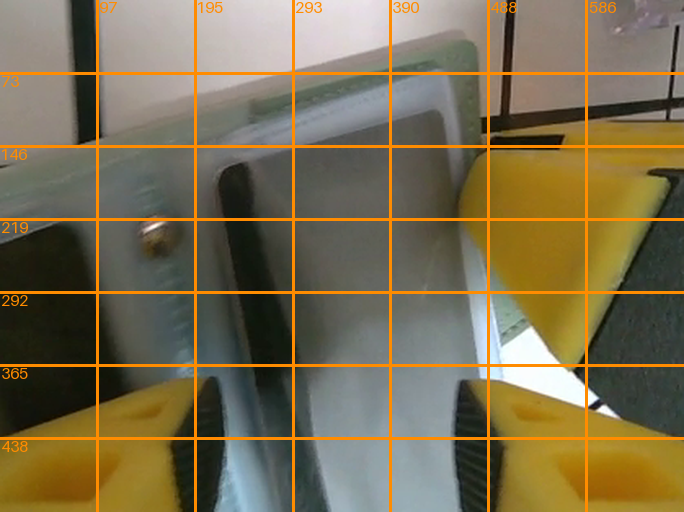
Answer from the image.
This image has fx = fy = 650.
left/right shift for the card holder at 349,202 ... 0.2 cm right
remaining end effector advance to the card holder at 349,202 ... 3.7 cm
